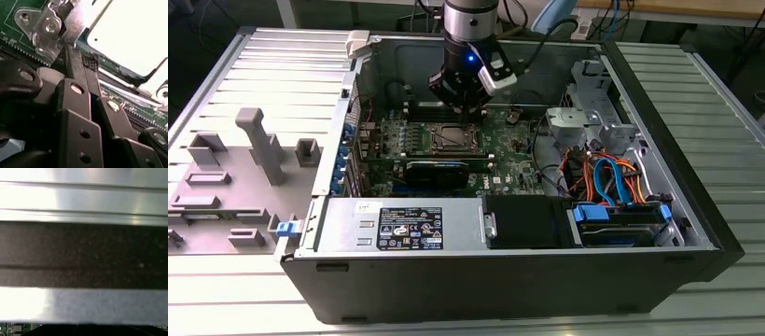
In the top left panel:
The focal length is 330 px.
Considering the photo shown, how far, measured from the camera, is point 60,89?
115 mm

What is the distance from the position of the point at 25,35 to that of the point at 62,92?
0.201ft

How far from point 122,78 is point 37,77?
0.234 feet

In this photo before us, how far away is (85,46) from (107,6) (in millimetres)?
23

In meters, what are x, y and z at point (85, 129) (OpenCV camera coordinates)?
(0.000, 0.013, 0.095)

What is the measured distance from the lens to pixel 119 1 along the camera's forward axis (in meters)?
0.150

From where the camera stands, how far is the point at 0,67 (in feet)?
0.343

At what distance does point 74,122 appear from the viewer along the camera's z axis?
0.096 metres

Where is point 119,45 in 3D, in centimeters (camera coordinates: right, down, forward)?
(1.7, -1.8, 16.0)

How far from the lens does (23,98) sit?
0.106 m

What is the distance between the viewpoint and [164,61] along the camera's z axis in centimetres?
16.7

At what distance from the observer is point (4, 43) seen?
16.3 cm

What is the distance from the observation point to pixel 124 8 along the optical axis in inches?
5.96

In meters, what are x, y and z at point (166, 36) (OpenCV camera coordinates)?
(0.038, -0.022, 0.160)

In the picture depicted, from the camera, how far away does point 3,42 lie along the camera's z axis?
0.163m
